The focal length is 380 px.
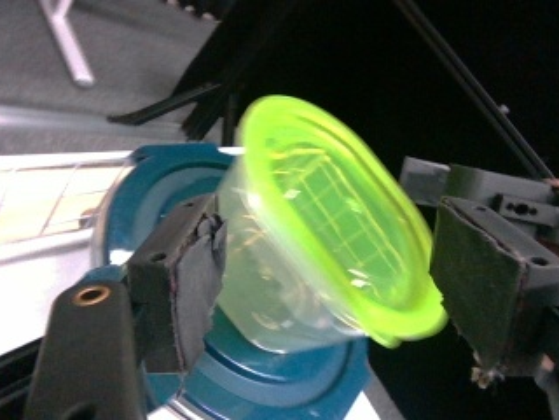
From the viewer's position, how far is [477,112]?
106.8cm

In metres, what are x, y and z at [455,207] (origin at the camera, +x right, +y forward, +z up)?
(0.043, 0.091, 0.001)

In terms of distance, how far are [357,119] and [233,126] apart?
1.820 ft

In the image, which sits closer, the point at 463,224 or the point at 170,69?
the point at 463,224

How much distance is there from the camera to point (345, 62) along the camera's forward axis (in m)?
1.32

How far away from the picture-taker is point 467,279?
83 mm

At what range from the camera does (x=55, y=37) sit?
1576 mm

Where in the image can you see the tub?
[325, 231]

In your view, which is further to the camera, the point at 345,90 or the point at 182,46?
the point at 182,46

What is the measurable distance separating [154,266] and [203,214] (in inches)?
0.98

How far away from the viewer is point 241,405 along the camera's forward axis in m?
0.14

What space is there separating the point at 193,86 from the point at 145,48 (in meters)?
0.55

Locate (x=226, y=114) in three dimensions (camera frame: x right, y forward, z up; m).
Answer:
(-0.225, 1.624, 0.405)

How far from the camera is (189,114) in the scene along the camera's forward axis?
1.78 m

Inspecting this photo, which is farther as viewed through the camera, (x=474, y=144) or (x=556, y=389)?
(x=474, y=144)

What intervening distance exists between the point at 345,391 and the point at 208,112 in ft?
5.18

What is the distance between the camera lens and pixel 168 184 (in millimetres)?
174

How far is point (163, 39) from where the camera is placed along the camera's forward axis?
2.13m
